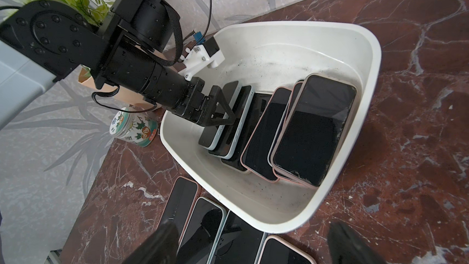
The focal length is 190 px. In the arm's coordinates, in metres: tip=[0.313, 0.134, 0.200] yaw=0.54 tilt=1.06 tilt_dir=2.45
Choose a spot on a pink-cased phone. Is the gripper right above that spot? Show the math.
Pink-cased phone: pixel (308, 257)
Where the gripper would land: (328, 231)
Gap right in the picture ~ -0.027 m
Gap up in the picture ~ -0.027 m
Picture right, in the arm's axes = (cos(yaw), sin(yaw)) = (cos(0.54), sin(0.54)) = (0.858, 0.514)
Picture up, in the arm's axes = (-sin(yaw), cos(yaw)) = (-0.514, 0.858)
Move = gap right * picture right + gap up * picture up = -0.027 * (0.858, 0.514) + (-0.027) * (-0.514, 0.858) = (-0.009, -0.037) m
New position = tip + move = (0.313, 0.134) + (-0.009, -0.037) = (0.304, 0.097) m
Length of the move = sqrt((-0.009)**2 + (-0.037)**2) = 0.038 m
Lined up (within 0.02 m)? 0.038 >= 0.02, so no
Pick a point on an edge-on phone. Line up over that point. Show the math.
Edge-on phone: pixel (212, 132)
Where the gripper would land: (328, 231)
Gap right in the picture ~ -0.182 m
Gap up in the picture ~ 0.157 m
Picture right, in the arm's axes = (cos(yaw), sin(yaw)) = (cos(0.54), sin(0.54)) = (0.858, 0.514)
Picture up, in the arm's axes = (-sin(yaw), cos(yaw)) = (-0.514, 0.858)
Move = gap right * picture right + gap up * picture up = -0.182 * (0.858, 0.514) + 0.157 * (-0.514, 0.858) = (-0.237, 0.041) m
New position = tip + move = (0.313, 0.134) + (-0.237, 0.041) = (0.076, 0.175) m
Length of the move = sqrt((-0.237)**2 + 0.041**2) = 0.241 m
Lined up already (within 0.02 m)? 0.241 >= 0.02, so no
